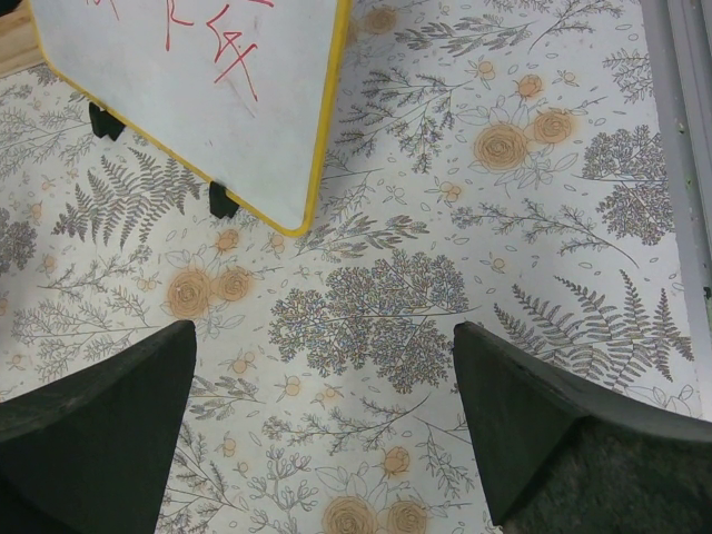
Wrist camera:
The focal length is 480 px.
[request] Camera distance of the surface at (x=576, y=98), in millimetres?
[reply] 376
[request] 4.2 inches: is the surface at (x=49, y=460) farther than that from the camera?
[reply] nope
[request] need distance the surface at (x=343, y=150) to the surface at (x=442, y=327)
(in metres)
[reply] 0.165
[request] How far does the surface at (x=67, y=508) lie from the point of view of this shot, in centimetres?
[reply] 7.3
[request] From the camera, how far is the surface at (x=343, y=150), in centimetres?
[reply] 40.2
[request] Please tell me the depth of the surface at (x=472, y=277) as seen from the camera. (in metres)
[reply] 0.360
